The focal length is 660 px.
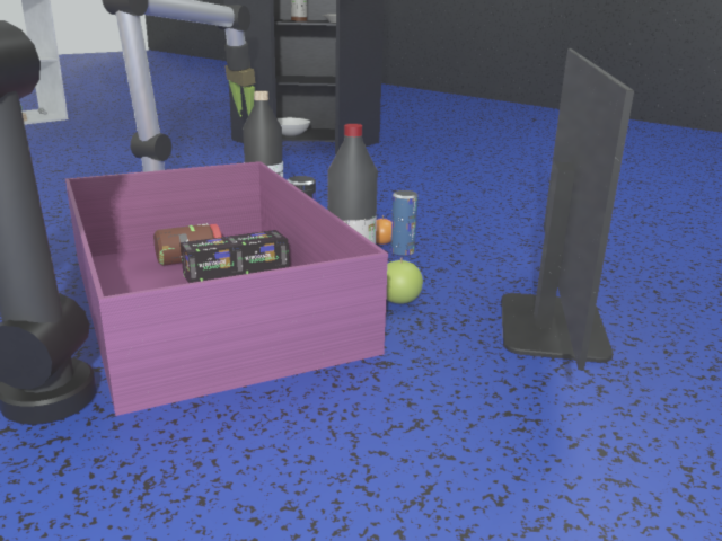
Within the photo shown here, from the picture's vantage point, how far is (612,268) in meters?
1.388

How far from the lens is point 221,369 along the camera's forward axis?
924 millimetres

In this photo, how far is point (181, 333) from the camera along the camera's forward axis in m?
0.877

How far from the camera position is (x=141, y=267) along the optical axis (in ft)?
4.367

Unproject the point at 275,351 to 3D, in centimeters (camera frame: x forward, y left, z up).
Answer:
(95.2, 12.2, -11.6)

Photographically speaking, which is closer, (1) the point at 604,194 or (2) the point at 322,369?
(1) the point at 604,194

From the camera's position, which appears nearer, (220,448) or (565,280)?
(220,448)

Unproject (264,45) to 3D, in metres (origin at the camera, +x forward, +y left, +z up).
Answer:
(2.167, 0.314, 0.734)

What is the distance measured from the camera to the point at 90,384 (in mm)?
898

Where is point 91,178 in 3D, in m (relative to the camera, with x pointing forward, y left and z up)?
(1.323, 0.535, 0.183)

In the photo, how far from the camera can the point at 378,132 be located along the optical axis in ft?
8.025

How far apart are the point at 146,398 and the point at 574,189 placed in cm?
68.6

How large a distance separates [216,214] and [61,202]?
52.9 centimetres

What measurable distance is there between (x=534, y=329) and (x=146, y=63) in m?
1.055

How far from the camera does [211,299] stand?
878 millimetres

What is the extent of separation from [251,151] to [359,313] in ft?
2.107

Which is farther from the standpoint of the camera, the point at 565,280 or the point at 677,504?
the point at 565,280

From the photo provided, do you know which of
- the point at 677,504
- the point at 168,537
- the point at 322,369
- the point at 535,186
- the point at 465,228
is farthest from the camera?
the point at 535,186

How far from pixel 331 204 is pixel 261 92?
43.6 cm

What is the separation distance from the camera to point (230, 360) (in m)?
0.925

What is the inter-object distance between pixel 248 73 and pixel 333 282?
1.137m

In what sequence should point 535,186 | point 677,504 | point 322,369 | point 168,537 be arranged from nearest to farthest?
point 168,537 → point 677,504 → point 322,369 → point 535,186

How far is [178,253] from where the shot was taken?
51.84 inches
